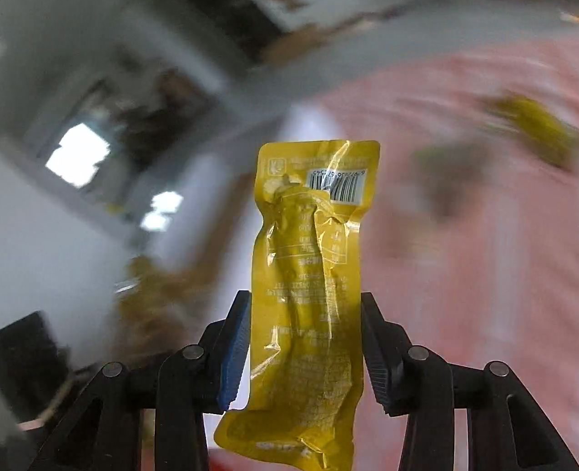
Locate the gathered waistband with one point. Not in view.
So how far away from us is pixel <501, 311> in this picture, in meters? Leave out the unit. 0.19
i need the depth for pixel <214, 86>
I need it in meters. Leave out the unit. 3.78
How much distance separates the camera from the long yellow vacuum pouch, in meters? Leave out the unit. 0.12
